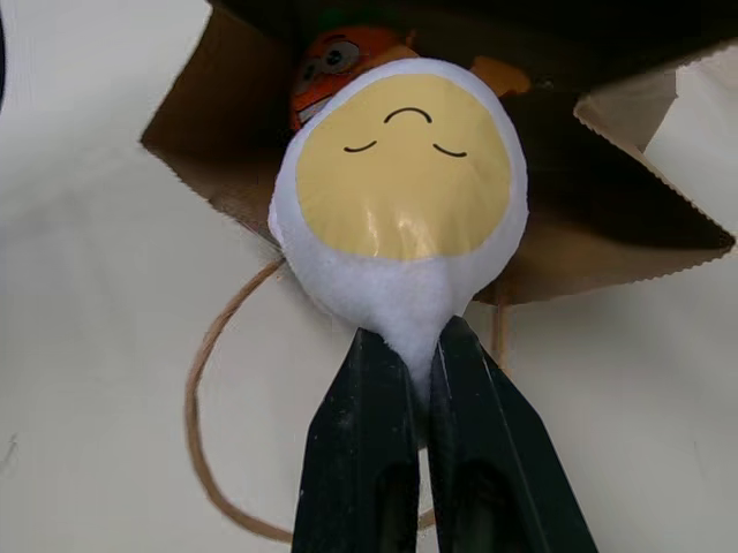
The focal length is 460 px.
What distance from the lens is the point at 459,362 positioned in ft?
0.241

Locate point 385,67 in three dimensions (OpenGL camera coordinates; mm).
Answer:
(6, 53, -114)

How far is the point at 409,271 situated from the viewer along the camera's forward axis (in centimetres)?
8.1

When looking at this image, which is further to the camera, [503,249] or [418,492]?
[503,249]

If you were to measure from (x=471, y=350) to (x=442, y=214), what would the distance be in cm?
2.5

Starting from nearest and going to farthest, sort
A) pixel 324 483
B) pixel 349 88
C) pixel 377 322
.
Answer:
pixel 324 483 < pixel 377 322 < pixel 349 88

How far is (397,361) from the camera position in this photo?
75 millimetres

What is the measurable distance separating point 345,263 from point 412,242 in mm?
14

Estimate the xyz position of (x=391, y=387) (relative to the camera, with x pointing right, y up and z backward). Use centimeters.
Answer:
(0.4, -1.7, -7.0)

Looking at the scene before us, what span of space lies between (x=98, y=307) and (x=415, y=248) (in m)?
0.216

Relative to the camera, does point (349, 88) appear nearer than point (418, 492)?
No

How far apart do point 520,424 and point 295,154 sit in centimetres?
7.6

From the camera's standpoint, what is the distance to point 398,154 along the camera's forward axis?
0.298ft

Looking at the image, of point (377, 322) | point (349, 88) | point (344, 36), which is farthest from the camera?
point (344, 36)

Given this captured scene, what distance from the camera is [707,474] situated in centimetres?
17.6

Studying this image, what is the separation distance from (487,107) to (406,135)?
2.5 cm

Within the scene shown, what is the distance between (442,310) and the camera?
0.083 m

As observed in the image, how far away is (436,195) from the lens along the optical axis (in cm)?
8.5

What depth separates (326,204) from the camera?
0.305 feet

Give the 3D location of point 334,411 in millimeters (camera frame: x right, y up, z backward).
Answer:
(-4, -20, -68)

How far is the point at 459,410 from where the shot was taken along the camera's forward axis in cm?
6.5

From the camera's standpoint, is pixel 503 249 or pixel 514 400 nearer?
pixel 514 400
